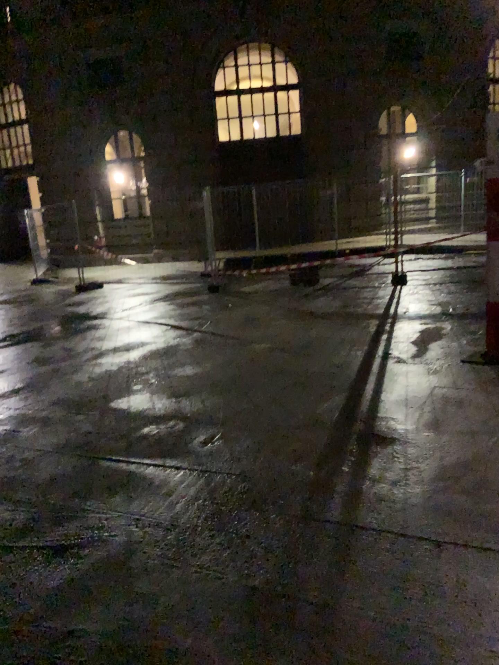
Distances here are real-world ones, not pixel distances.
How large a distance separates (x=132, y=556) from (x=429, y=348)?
3445mm

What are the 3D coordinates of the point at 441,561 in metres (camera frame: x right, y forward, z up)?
(0.74, 2.13, -0.91)

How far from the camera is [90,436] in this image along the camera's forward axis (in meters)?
3.62

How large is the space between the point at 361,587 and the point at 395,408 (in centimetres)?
189

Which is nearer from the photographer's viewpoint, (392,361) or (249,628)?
(249,628)

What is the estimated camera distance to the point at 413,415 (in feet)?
11.9

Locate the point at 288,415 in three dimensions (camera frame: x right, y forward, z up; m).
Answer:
(0.27, 3.79, -0.62)

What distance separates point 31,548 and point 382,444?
1.95m

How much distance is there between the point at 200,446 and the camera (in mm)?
3340

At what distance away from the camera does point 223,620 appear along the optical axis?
6.20 ft

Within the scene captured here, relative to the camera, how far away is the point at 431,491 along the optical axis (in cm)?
267

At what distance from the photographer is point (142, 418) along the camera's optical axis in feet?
12.7

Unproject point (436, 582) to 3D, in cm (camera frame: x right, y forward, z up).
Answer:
(68, 201, -93)

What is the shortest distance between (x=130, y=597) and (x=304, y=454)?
1387mm

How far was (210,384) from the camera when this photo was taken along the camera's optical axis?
4590 millimetres

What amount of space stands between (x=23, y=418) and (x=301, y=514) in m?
2.40

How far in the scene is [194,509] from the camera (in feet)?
8.62

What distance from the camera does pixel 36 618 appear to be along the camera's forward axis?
1979 mm

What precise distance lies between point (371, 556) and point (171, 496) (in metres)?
1.04
